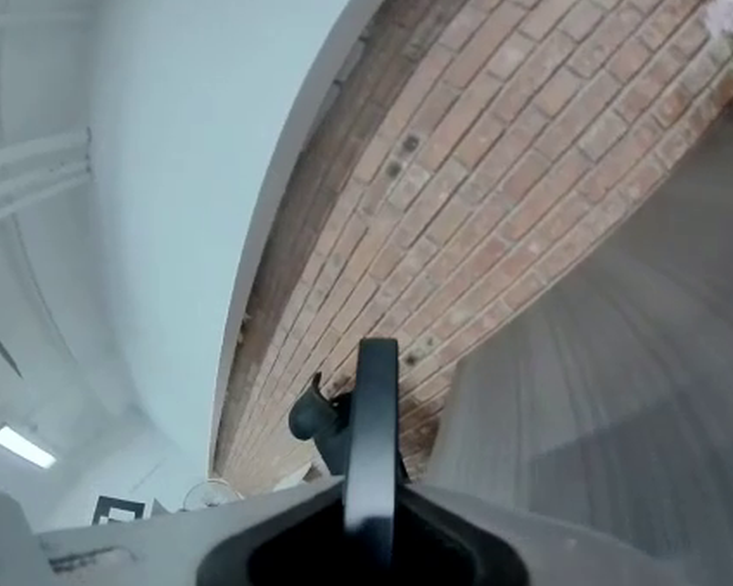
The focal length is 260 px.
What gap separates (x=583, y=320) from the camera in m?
0.34

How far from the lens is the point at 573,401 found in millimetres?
244

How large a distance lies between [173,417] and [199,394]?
1224 mm

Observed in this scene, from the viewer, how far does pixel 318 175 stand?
70.1cm

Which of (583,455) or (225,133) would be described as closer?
(583,455)

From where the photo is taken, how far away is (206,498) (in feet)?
8.22

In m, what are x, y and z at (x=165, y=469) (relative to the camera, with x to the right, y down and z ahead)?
(-2.912, 2.338, 2.610)

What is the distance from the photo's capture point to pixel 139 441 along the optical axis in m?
2.69

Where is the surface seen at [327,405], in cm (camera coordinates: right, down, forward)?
(-12.1, 33.9, 73.8)

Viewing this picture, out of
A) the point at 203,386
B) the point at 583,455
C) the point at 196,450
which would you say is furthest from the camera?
the point at 196,450

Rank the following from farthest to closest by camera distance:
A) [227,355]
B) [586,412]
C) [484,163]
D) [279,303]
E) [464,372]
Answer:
[227,355] → [279,303] → [464,372] → [484,163] → [586,412]

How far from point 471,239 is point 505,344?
252 mm

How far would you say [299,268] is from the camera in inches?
33.28

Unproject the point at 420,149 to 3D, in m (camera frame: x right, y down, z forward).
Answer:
(0.120, -0.329, 0.571)

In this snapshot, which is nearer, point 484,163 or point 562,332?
point 562,332

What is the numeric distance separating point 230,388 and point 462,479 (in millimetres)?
1531

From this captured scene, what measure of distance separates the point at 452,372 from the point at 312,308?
0.50 meters

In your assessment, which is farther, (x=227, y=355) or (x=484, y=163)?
(x=227, y=355)

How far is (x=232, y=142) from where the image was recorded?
1.998 ft

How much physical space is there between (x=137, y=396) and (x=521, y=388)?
4.14 metres

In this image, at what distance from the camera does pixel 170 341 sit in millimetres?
1258

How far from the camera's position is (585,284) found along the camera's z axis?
0.40m

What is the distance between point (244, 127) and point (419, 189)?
447 millimetres
